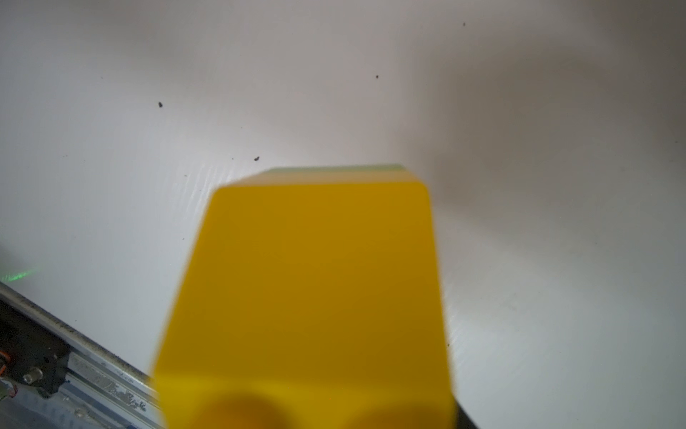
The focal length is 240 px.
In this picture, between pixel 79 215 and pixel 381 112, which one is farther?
pixel 79 215

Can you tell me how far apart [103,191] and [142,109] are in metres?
0.066

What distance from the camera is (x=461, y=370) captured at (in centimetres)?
16.6

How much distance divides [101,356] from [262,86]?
0.899 feet

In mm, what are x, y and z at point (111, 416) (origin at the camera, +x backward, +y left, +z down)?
(-244, 237, 194)

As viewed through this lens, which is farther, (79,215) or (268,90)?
(79,215)

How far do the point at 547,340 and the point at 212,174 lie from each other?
236mm

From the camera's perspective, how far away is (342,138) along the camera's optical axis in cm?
13.9

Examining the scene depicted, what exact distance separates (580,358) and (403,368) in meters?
0.185

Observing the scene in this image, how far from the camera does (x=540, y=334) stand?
0.152m

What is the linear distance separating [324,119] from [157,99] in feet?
0.345

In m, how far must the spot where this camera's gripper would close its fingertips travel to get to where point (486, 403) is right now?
0.143

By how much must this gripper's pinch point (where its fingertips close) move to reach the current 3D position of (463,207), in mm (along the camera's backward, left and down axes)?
(-45, -64, -53)

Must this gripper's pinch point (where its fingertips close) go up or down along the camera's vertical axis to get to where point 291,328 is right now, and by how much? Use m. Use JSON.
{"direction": "up", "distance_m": 0.029}

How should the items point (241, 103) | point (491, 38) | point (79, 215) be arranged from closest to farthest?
1. point (491, 38)
2. point (241, 103)
3. point (79, 215)

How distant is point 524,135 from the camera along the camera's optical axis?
12.6cm

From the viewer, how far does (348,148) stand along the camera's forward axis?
0.140 meters

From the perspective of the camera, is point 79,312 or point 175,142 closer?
point 175,142

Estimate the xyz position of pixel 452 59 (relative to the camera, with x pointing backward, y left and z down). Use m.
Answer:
(-0.122, -0.055, -0.072)

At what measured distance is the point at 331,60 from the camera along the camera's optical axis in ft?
0.425

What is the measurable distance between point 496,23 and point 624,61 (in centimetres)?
6.2

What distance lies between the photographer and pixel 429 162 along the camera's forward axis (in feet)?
0.445

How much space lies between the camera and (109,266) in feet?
0.608

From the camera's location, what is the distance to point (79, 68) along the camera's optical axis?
14.9 cm

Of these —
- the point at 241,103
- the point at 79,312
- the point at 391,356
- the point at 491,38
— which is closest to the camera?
the point at 391,356

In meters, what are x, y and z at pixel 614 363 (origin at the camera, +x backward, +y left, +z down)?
(-0.150, -0.169, 0.089)

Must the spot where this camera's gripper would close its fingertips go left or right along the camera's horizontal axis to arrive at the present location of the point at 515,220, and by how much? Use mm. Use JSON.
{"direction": "right", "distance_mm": 92}
